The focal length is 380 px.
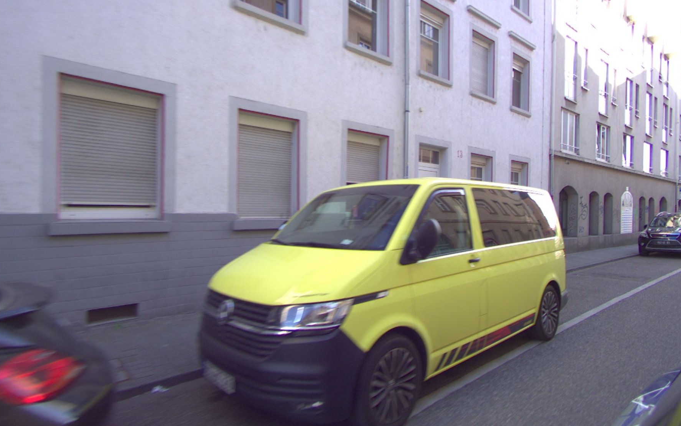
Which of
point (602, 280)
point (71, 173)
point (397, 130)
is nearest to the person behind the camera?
point (71, 173)

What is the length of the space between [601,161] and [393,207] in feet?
53.9

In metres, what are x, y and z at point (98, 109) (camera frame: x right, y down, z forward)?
(-3.01, -1.24, 4.72)

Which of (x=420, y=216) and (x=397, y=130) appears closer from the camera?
(x=420, y=216)

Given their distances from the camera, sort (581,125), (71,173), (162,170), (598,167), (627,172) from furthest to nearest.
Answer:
(627,172) > (598,167) > (581,125) > (162,170) > (71,173)

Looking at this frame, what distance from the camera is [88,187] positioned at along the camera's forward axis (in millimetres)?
4616

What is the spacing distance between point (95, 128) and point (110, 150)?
0.29 meters

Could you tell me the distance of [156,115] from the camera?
510 cm

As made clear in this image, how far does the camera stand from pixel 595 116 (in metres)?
15.5

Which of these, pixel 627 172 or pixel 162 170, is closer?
pixel 162 170

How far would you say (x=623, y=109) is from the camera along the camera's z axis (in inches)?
692

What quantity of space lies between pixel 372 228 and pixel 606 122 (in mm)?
17805

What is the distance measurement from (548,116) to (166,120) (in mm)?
12307

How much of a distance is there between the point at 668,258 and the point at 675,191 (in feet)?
47.3

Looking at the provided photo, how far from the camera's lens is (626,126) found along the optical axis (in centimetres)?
1789

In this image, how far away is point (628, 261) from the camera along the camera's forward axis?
12114mm

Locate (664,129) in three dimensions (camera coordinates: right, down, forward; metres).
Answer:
(18.61, -4.61, 21.88)

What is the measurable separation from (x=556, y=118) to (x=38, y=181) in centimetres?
1436

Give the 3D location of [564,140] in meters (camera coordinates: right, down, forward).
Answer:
(8.01, -2.49, 13.64)

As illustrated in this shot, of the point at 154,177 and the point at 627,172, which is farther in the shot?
the point at 627,172

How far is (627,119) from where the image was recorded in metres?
17.9

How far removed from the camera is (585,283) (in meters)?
8.31

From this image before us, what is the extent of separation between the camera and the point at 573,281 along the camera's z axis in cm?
855
